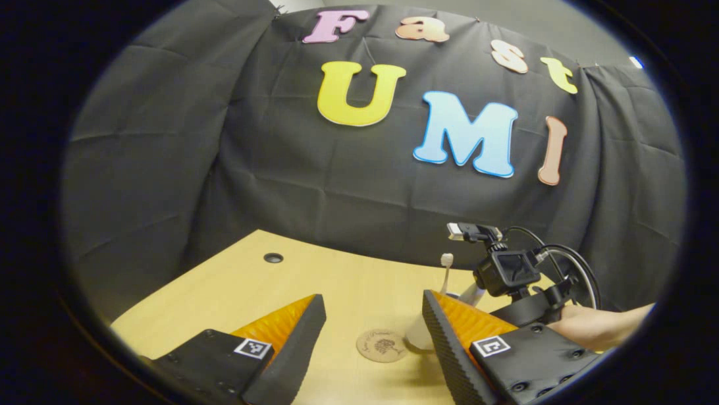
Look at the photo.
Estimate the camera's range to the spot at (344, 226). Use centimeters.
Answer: Looks like 84.1 centimeters.
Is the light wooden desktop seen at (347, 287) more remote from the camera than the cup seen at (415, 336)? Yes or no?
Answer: Yes
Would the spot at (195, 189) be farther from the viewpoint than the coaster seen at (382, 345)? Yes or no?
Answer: Yes
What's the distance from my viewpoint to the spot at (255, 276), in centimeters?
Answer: Depth: 46.9 centimeters.
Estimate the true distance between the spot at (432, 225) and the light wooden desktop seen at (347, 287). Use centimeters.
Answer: About 44.2 centimeters, straight-line.
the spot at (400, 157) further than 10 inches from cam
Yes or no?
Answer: Yes
